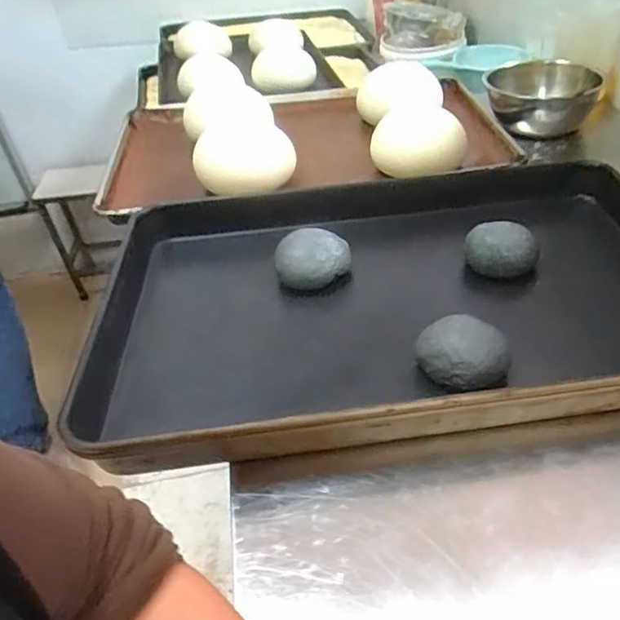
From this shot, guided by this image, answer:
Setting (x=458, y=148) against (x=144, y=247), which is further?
(x=458, y=148)

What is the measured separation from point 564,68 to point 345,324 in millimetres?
690

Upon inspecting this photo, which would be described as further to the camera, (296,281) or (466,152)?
(466,152)

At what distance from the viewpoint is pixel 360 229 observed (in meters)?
0.79

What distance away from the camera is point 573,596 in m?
0.36

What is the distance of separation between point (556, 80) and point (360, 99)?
1.096 feet

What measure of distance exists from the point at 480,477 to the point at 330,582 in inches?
5.80

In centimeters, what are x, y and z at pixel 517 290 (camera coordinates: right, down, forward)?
(23.2, -2.2, 64.1)

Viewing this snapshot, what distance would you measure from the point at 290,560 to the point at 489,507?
0.16 meters

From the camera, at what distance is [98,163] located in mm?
2244

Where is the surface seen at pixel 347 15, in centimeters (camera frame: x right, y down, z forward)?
(12.7, -87.6, 190.3)

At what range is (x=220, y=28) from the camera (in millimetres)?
1738

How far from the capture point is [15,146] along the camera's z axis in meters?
2.24

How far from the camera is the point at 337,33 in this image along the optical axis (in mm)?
1946

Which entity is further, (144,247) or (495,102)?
(495,102)

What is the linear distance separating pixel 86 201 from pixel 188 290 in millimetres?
1656

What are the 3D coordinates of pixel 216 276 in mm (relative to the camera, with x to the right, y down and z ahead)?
(-110, -38, 765)

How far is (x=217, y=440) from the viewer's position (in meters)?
0.47

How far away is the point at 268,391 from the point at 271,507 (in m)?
0.14

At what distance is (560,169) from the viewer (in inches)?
29.64

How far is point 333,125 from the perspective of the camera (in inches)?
43.06

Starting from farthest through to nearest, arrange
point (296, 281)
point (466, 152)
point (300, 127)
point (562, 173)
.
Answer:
point (300, 127), point (466, 152), point (562, 173), point (296, 281)

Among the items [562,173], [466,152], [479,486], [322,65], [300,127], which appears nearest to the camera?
[479,486]
